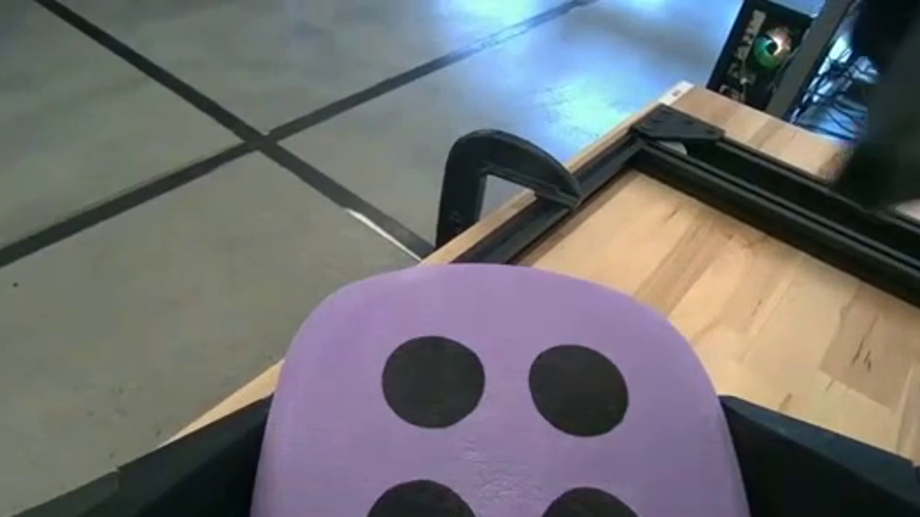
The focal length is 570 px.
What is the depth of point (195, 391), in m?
1.28
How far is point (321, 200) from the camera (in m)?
1.77
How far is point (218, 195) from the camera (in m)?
1.75
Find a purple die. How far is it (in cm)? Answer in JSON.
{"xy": [500, 484], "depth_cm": 8.5}
